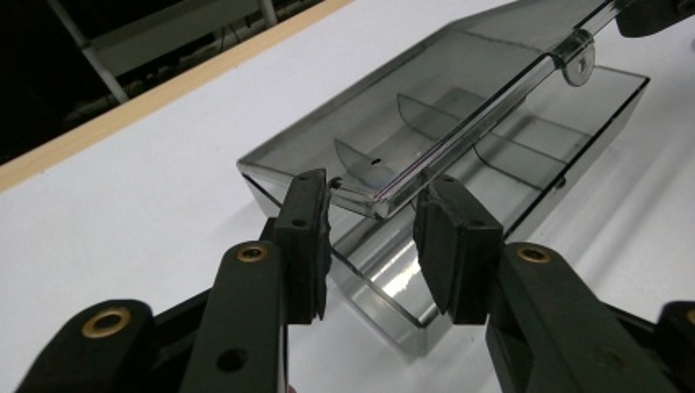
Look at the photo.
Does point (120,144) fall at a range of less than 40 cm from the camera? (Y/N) Y
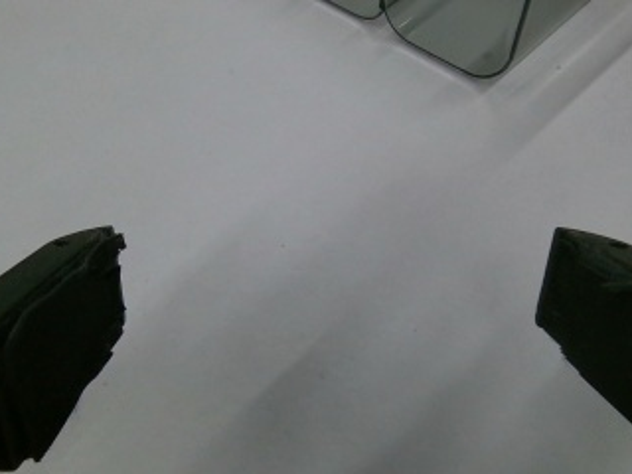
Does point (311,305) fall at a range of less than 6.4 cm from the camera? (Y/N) N
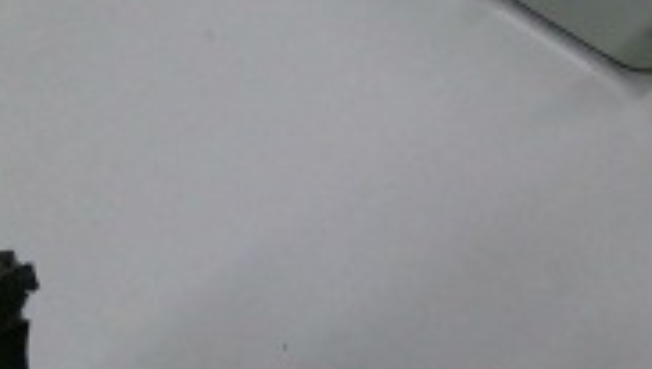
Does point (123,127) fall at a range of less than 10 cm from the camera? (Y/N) N
